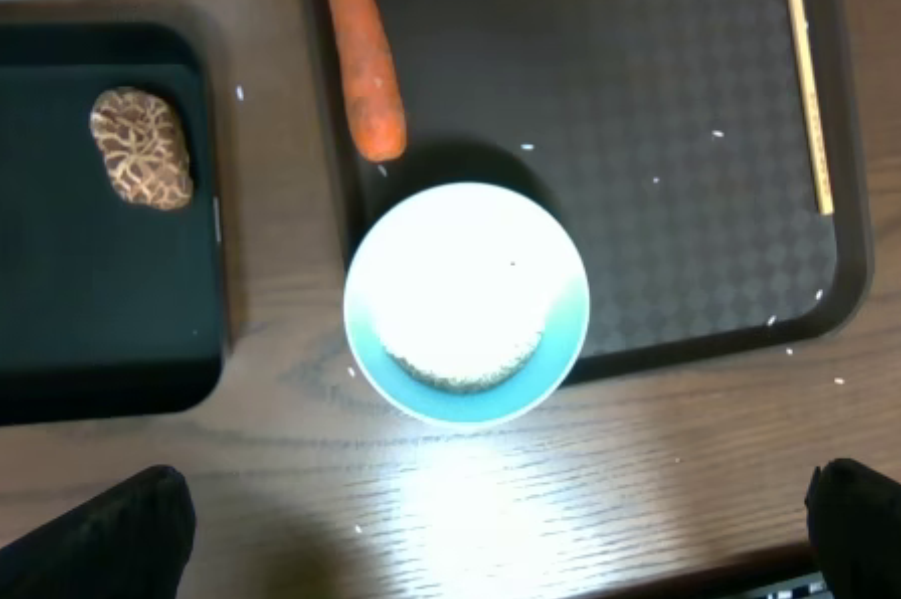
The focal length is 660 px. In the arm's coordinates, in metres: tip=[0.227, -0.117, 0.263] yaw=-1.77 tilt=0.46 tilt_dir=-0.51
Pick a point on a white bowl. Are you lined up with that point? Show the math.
White bowl: pixel (467, 228)
Going straight down, the gripper lands at: (427, 317)
Error right in the image ≈ 0.020 m
Error up in the image ≈ 0.048 m
Image right, in the arm's axes = (cos(yaw), sin(yaw)) = (cos(-1.77), sin(-1.77)) = (-0.198, -0.980)
Image up, in the arm's axes = (-sin(yaw), cos(yaw)) = (0.980, -0.198)
Move = error right × image right + error up × image up = 0.020 × (-0.198, -0.980) + 0.048 × (0.980, -0.198) = (0.043, -0.029) m
New position = tip + move = (0.227, -0.117) + (0.043, -0.029) = (0.270, -0.146) m
Length of the move = √(0.043² + (-0.029)²) = 0.052 m
Lined up (within 0.02 m)? 0.052 ≥ 0.02, so no
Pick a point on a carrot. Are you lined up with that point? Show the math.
Carrot: pixel (373, 103)
Going straight down, the gripper lands at: (427, 317)
Error right in the image ≈ -0.029 m
Error up in the image ≈ 0.109 m
Image right, in the arm's axes = (cos(yaw), sin(yaw)) = (cos(-1.77), sin(-1.77)) = (-0.198, -0.980)
Image up, in the arm's axes = (-sin(yaw), cos(yaw)) = (0.980, -0.198)
Move = error right × image right + error up × image up = -0.029 × (-0.198, -0.980) + 0.109 × (0.980, -0.198) = (0.113, 0.007) m
New position = tip + move = (0.227, -0.117) + (0.113, 0.007) = (0.340, -0.110) m
Length of the move = √(0.113² + 0.007²) = 0.113 m
Lined up (within 0.02 m)? 0.113 ≥ 0.02, so no
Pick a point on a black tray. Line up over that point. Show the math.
Black tray: pixel (39, 302)
Going straight down, the gripper lands at: (427, 317)
Error right in the image ≈ -0.201 m
Error up in the image ≈ 0.006 m
Image right, in the arm's axes = (cos(yaw), sin(yaw)) = (cos(-1.77), sin(-1.77)) = (-0.198, -0.980)
Image up, in the arm's axes = (-sin(yaw), cos(yaw)) = (0.980, -0.198)
Move = error right × image right + error up × image up = -0.201 × (-0.198, -0.980) + 0.006 × (0.980, -0.198) = (0.046, 0.196) m
New position = tip + move = (0.227, -0.117) + (0.046, 0.196) = (0.273, 0.079) m
Length of the move = √(0.046² + 0.196²) = 0.201 m
Lined up to begin with (within 0.02 m)? 0.201 ≥ 0.02, so no
